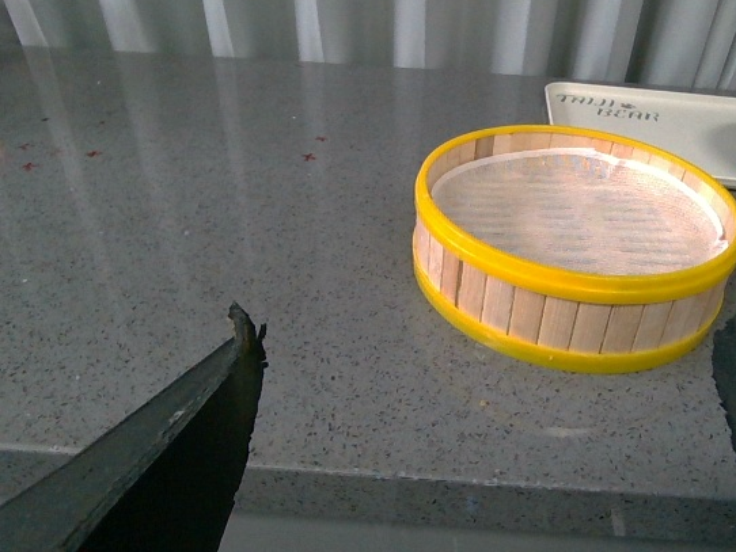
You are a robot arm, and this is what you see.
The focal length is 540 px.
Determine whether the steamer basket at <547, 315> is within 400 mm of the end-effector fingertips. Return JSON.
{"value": true}
